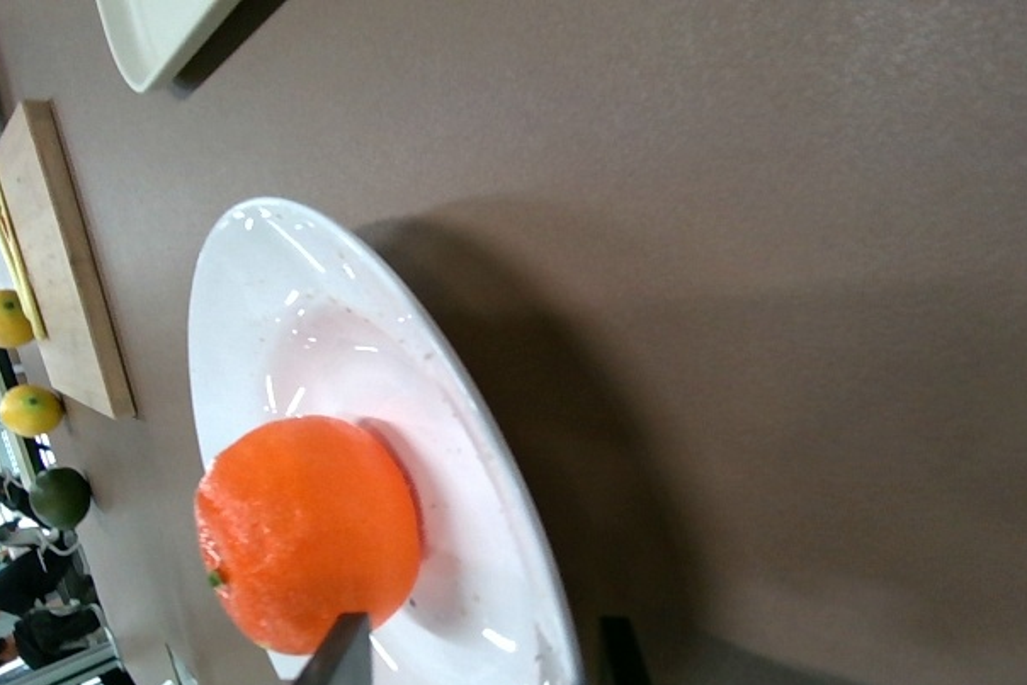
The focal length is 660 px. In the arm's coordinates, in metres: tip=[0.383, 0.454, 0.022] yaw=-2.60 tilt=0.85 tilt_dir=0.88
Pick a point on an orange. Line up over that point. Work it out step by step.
Orange: pixel (308, 519)
Spot straight below the gripper: (540, 615)
Gap right in the image ≈ -0.056 m
Gap up in the image ≈ 0.022 m
Image right, in the arm's axes = (cos(yaw), sin(yaw)) = (cos(-2.60), sin(-2.60)) = (-0.857, -0.516)
Image up, in the arm's axes = (-sin(yaw), cos(yaw)) = (0.516, -0.857)
Move = gap right × image right + gap up × image up = -0.056 × (-0.857, -0.516) + 0.022 × (0.516, -0.857) = (0.059, 0.010) m
Goal = tip + move = (0.383, 0.454) + (0.059, 0.010) = (0.442, 0.464) m
Distance to move = √(0.059² + 0.010²) = 0.060 m
Lined up before the move (within 0.02 m)? 0.060 ≥ 0.02, so no
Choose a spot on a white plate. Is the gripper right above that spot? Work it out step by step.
White plate: pixel (305, 323)
Spot straight below the gripper: (540, 615)
Gap right in the image ≈ -0.105 m
Gap up in the image ≈ 0.063 m
Image right, in the arm's axes = (cos(yaw), sin(yaw)) = (cos(-2.60), sin(-2.60)) = (-0.857, -0.516)
Image up, in the arm's axes = (-sin(yaw), cos(yaw)) = (0.516, -0.857)
Move = gap right × image right + gap up × image up = -0.105 × (-0.857, -0.516) + 0.063 × (0.516, -0.857) = (0.122, 0.000) m
Goal = tip + move = (0.383, 0.454) + (0.122, 0.000) = (0.505, 0.454) m
Distance to move = √(0.122² + 0.000²) = 0.122 m
Lined up (within 0.02 m)? 0.122 ≥ 0.02, so no
